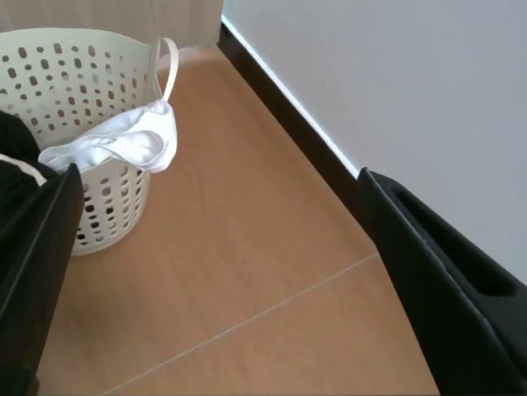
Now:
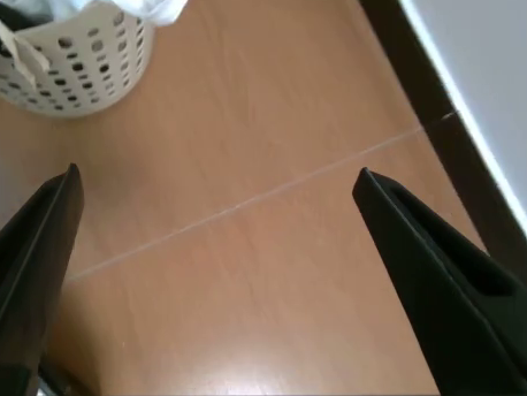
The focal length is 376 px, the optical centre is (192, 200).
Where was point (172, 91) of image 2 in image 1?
[163, 232]
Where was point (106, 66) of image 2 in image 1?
[111, 208]
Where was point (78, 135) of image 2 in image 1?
[82, 272]
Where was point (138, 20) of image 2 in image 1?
[138, 172]
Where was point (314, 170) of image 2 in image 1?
[294, 293]
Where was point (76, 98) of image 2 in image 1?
[84, 236]
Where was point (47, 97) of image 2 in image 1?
hidden
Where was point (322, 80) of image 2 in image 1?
[289, 217]
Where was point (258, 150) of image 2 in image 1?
[241, 278]
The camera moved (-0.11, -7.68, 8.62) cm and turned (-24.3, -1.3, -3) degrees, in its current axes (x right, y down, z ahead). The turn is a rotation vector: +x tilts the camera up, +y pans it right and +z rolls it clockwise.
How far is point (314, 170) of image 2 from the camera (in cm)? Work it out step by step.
Match in image 1: (294, 293)
Lens distortion: small
Corrected for the turn = (294, 293) rotated by (24.3, 1.3, 3) degrees = (301, 137)
Disparity in y = 137 − 170 = -33 px
Pixels from centre = 137 − 200 = -63 px
Depth = (focal length × move down − pixels from centre × move ahead) ÷ disparity = (376 × (-7.68) − (-63) × 8.62) ÷ (-33) = (-2887.68 − (-543.06)) ÷ (-33) = -2344.62 ÷ (-33) = 71.0 cm
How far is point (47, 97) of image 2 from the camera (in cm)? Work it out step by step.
Match in image 1: hidden, so can't triangulate
Depth ≈ 56.0 cm
